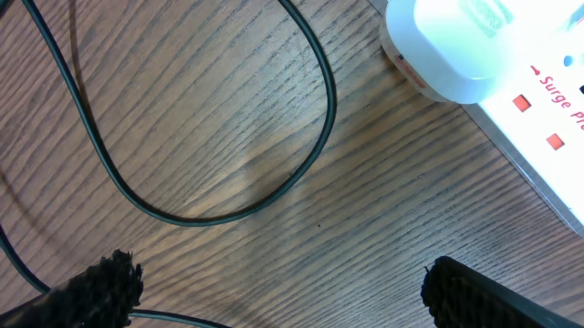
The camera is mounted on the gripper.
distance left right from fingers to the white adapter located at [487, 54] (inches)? 2.5 inches to the right, roughly.
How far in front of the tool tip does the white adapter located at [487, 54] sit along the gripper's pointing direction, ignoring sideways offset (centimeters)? 2.9 centimeters more.
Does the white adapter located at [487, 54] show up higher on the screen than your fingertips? Yes.
